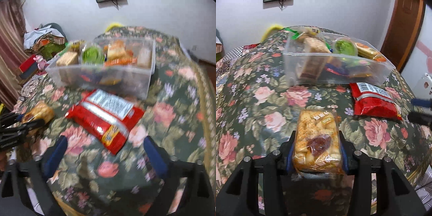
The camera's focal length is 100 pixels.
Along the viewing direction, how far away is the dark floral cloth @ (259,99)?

6.3in

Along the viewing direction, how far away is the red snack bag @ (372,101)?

6.5in

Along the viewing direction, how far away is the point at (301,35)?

6.6in

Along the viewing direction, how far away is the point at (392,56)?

61.1in

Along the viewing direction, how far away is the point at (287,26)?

40.8in

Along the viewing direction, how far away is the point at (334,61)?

6.6in

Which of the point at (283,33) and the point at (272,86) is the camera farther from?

the point at (283,33)

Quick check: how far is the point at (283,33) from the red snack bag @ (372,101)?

23.3in

